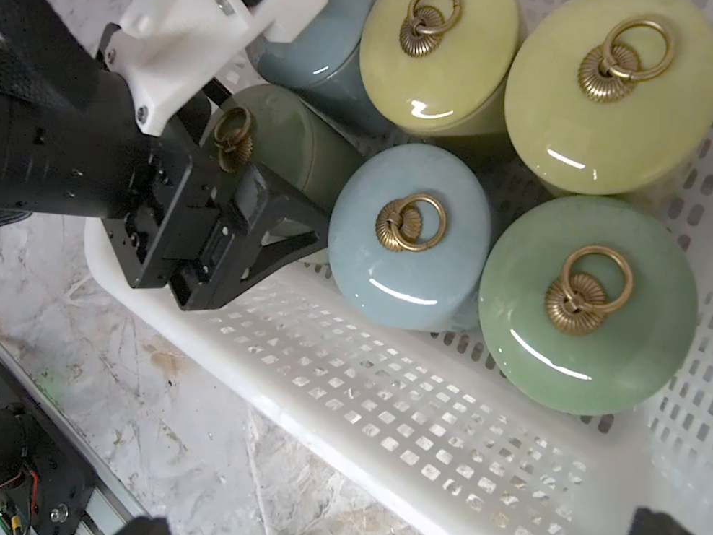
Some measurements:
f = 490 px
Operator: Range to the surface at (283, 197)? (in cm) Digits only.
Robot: 20.8
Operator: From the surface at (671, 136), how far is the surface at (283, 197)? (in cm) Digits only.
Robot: 15.1
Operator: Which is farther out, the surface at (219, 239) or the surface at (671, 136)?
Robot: surface at (219, 239)
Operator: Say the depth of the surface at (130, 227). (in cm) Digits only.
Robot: 21.8
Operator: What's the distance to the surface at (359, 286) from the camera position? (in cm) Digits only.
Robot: 22.3
